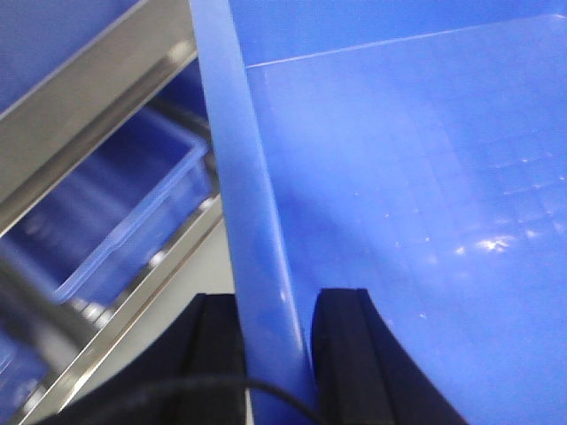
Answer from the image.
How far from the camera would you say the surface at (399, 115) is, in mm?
310
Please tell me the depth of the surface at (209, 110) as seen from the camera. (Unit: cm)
13.8
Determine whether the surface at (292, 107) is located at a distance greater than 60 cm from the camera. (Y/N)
N
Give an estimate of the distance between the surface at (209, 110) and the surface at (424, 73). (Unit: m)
0.247
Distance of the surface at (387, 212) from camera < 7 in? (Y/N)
N
